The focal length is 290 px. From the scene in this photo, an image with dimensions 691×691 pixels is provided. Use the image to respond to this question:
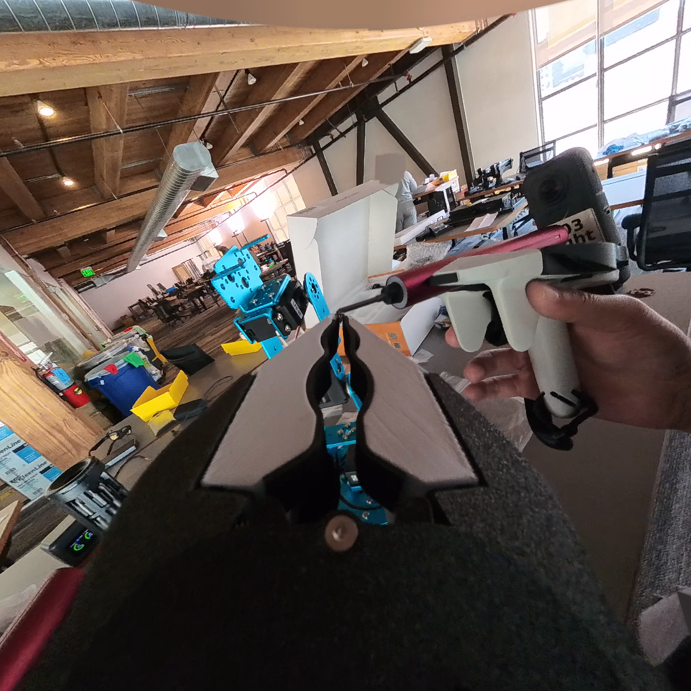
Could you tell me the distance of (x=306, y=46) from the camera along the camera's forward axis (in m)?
2.83

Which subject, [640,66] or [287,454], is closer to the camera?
[287,454]

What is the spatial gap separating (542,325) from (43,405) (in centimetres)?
280.4

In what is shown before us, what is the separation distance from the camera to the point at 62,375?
2.05 metres

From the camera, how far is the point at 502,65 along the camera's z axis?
15.471 ft

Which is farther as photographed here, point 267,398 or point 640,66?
point 640,66

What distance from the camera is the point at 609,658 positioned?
0.134 feet

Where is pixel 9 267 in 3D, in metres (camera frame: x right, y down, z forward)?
(-4.957, -1.143, 4.273)

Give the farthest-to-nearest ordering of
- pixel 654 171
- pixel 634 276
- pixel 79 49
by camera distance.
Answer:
pixel 79 49 → pixel 654 171 → pixel 634 276

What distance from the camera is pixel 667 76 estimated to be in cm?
385.4

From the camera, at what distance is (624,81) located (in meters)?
4.11

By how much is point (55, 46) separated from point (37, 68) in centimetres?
18.1

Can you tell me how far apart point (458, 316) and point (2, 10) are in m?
2.69

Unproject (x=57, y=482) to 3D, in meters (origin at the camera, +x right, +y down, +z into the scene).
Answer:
(-0.357, 0.169, 0.359)

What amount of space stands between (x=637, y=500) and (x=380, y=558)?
1.173 ft

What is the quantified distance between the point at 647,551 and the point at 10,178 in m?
5.94

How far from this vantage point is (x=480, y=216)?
105.55 inches

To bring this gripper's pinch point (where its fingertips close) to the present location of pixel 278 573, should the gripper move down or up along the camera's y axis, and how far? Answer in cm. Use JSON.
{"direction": "down", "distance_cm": 5.1}

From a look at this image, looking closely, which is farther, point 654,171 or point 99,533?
point 654,171

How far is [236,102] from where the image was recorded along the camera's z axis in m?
4.87

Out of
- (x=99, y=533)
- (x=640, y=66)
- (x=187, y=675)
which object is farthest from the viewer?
(x=640, y=66)

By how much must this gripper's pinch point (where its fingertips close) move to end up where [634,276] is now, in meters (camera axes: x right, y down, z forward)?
(0.548, -0.116, 0.397)

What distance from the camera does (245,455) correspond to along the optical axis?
69 mm

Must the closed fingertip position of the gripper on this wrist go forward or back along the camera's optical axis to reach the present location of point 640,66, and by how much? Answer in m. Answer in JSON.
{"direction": "forward", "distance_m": 3.792}

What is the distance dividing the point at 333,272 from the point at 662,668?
2.473 feet

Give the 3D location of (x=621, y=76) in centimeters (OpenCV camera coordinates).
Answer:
(390.0, -379.9, 409.4)

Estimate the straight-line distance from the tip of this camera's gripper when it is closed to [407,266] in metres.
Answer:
0.69
